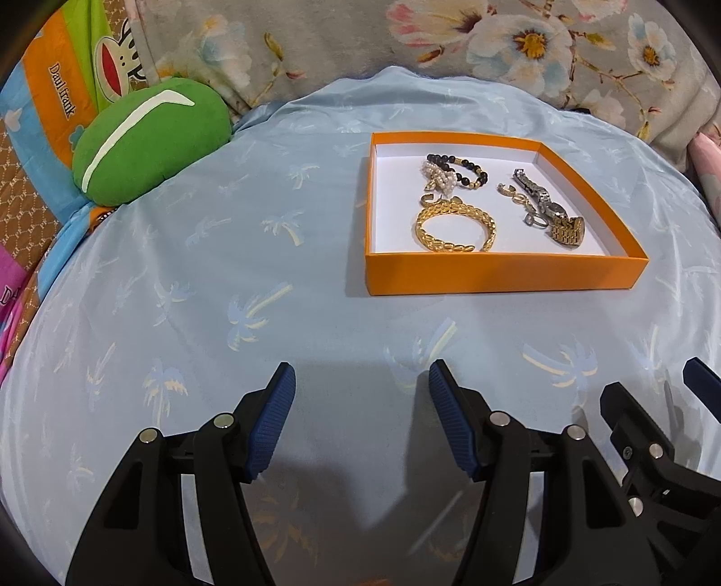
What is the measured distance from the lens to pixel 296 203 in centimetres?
24.0

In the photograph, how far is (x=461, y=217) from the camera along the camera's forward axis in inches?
7.93

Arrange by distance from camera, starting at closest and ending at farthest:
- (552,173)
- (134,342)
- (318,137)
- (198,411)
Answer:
(198,411) → (134,342) → (552,173) → (318,137)

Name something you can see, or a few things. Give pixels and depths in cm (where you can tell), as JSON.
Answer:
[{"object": "cartoon-print blanket", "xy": [54, 90]}, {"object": "gold chain bracelet", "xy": [455, 225]}, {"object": "green plush cushion", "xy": [149, 139], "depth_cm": 33.0}, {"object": "orange tray", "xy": [504, 272], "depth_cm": 13.8}, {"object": "black bead bracelet", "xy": [459, 169]}]

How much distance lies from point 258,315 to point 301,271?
41mm

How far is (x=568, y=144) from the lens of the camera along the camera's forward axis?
275 mm

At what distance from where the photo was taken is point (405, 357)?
133 mm

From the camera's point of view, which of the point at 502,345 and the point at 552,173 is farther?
the point at 552,173

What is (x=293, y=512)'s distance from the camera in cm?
8.8

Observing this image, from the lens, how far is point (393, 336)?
14.1 cm

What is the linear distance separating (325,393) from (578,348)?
0.464ft

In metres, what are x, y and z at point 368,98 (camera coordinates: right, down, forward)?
(0.013, -0.322, 0.378)

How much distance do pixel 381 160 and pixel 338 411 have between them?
0.26m

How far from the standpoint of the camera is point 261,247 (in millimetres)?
202

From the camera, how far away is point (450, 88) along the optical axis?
0.34 meters

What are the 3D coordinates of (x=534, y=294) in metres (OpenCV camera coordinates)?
(0.107, 0.001, 0.147)

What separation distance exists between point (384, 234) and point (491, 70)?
1.514 feet

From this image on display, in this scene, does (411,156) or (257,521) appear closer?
(257,521)
